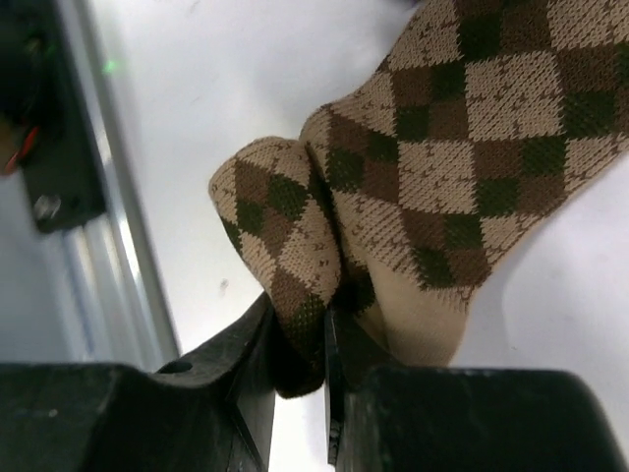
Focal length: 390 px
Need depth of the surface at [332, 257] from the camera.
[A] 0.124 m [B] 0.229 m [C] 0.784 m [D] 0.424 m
[A]
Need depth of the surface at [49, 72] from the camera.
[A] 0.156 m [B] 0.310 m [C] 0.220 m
[C]
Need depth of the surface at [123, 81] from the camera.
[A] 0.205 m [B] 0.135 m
[A]
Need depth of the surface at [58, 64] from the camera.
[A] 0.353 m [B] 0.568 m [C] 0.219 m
[C]
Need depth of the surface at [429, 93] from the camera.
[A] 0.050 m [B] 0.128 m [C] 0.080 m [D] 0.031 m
[B]
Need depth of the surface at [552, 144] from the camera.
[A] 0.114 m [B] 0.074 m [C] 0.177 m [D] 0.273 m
[A]
